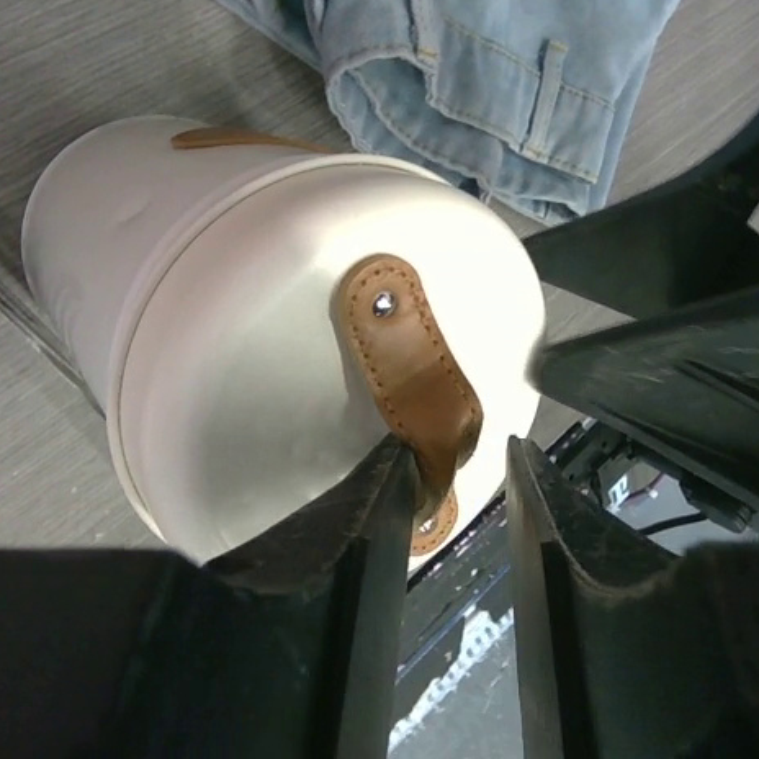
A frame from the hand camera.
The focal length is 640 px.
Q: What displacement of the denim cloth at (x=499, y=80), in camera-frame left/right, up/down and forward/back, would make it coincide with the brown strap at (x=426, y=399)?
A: 2.4 cm to the left; 14.5 cm down; 17.6 cm back
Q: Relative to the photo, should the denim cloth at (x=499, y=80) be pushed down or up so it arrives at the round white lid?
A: down
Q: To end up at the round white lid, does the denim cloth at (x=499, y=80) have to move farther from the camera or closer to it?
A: closer
